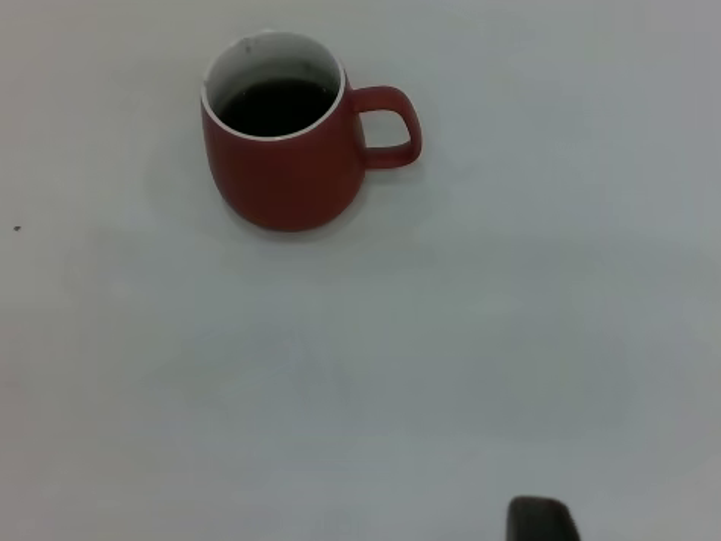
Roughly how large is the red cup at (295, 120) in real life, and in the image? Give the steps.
Actual size ≈ 11.3 cm
Edge pixels: (238, 41), (353, 200)
Apparent size = √((353 − 238)² + (200 − 41)²) = 196 px
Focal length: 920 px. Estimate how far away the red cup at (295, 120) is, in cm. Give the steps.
Depth = focal length × actual size ÷ apparent size = 920 × 11.3 ÷ 196 = 53.0 cm
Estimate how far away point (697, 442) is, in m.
0.504
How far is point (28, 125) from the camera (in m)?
0.618
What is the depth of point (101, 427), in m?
0.514
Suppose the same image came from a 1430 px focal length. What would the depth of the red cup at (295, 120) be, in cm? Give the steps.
Depth = focal length × actual size ÷ apparent size = 1430 × 11.3 ÷ 196 = 82.4 cm
